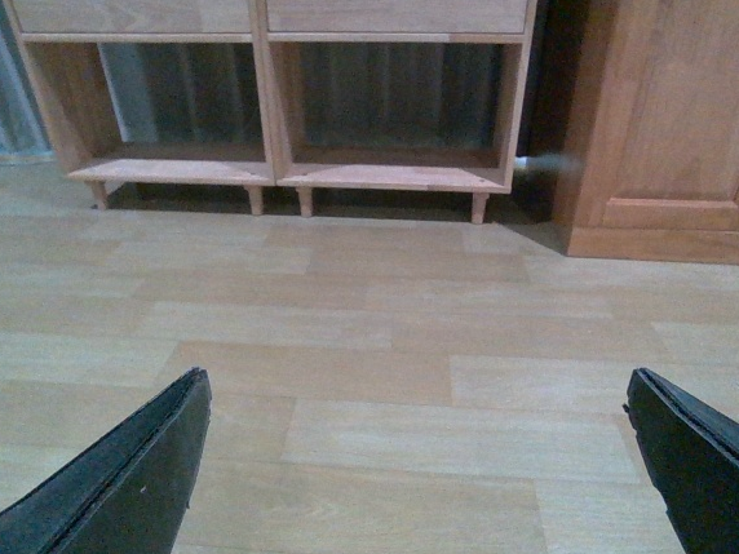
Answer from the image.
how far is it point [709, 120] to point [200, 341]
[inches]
43.5 inches
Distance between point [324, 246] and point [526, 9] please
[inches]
26.5 inches
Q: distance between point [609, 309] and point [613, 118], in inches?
15.6 inches
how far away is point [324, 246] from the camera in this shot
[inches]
48.6 inches
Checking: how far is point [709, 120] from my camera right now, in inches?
40.9 inches
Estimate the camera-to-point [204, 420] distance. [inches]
3.9 inches
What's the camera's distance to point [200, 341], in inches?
37.1 inches
